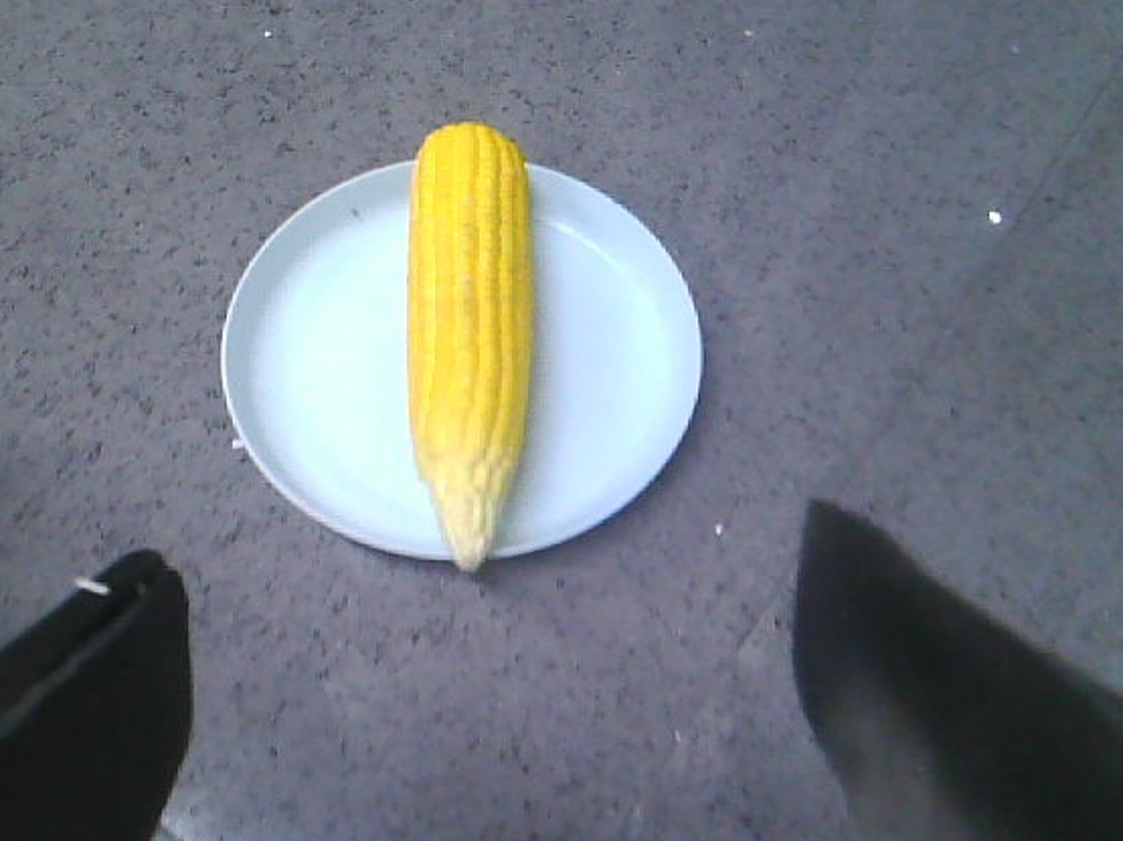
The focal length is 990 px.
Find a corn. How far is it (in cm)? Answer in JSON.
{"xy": [470, 195], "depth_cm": 37.8}
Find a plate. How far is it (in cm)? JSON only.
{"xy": [312, 346], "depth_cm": 40.0}
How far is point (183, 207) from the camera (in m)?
0.441
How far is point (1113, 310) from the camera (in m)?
0.419
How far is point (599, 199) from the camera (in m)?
0.419
